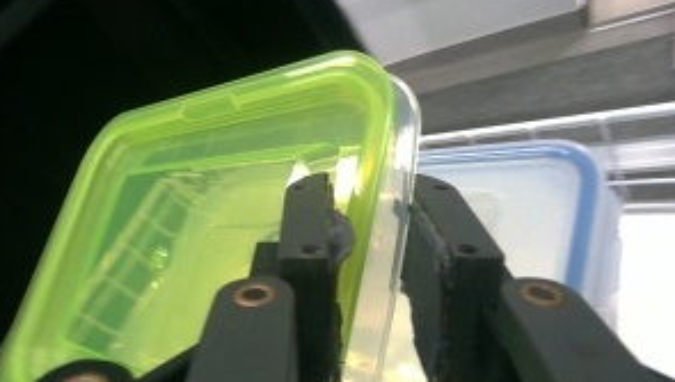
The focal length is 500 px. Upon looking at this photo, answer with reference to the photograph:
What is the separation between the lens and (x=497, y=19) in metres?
1.68

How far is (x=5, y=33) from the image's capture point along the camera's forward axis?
0.97m

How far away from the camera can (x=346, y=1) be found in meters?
1.77

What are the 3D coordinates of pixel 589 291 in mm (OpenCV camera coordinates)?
(66, 27, 132)

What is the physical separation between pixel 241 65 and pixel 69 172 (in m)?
0.55

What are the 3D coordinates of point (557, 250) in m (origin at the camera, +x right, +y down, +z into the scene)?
(0.062, 0.017, 0.142)

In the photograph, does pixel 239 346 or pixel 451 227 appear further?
pixel 451 227

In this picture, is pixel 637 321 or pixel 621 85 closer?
pixel 637 321

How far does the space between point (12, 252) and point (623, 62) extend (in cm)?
160.1

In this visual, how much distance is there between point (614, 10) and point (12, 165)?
1.71m

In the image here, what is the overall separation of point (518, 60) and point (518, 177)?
63.85 inches

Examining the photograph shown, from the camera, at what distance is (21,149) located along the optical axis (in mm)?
1006

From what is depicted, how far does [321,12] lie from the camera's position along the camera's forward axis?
1.46m

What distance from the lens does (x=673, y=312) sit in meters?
0.18

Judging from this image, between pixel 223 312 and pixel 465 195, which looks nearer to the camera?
pixel 223 312

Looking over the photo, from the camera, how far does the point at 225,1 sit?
1.32 m

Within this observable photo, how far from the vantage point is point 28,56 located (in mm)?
1012

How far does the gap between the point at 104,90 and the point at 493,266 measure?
1.23 m

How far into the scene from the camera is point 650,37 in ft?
4.65

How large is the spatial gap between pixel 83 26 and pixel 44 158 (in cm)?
31.3

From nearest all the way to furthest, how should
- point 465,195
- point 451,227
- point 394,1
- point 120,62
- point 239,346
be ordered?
1. point 239,346
2. point 451,227
3. point 465,195
4. point 120,62
5. point 394,1

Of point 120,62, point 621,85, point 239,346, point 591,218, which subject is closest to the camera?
point 239,346

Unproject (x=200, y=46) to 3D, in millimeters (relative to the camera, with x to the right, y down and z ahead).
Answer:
(-370, -389, 1329)
